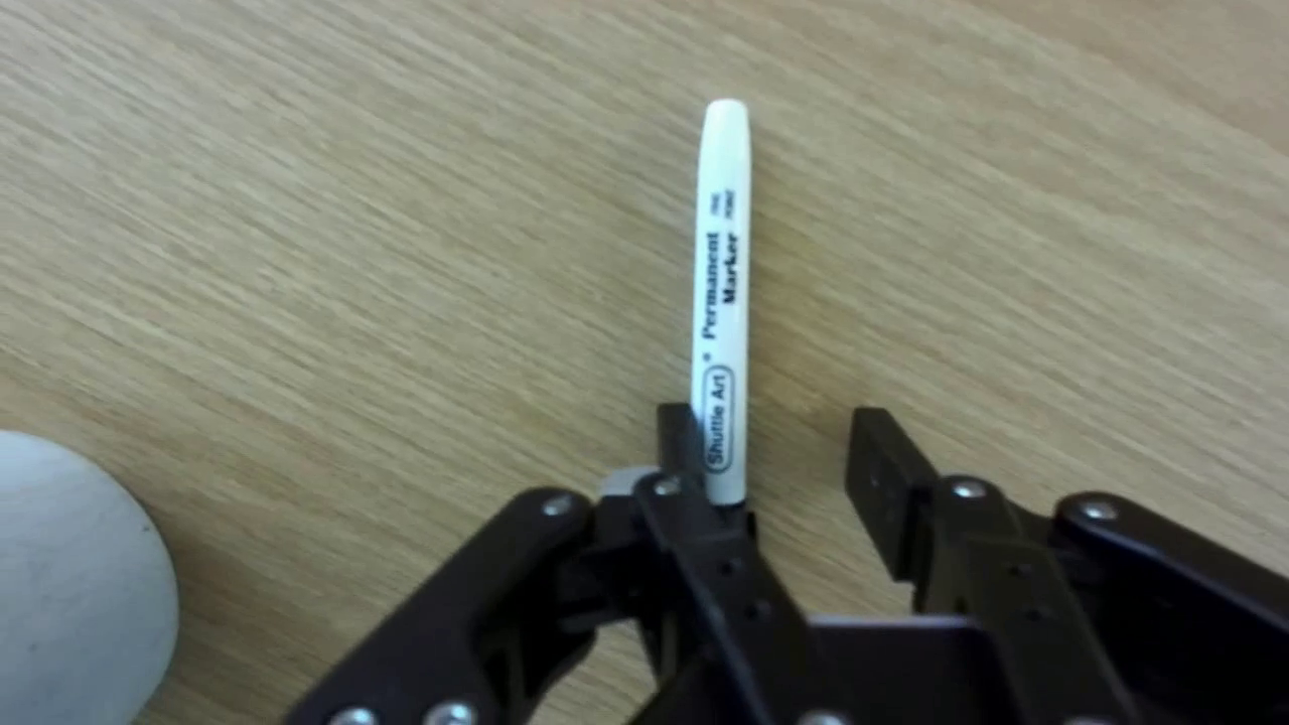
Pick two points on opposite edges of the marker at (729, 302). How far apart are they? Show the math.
Physical size ≈ 1.1 cm
Opposite edges: (693, 302), (749, 303)
Apparent size = √((749 − 693)² + (303 − 302)²) = 56 px
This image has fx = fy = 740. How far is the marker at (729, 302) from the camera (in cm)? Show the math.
Depth = focal length × physical size ÷ apparent size = 740 × 1.1 ÷ 56 = 14.5 cm
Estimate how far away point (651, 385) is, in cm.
16.5
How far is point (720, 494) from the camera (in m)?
0.158
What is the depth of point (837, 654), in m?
0.088
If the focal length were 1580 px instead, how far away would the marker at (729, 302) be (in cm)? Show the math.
Depth = focal length × physical size ÷ apparent size = 1580 × 1.1 ÷ 56 = 31.0 cm
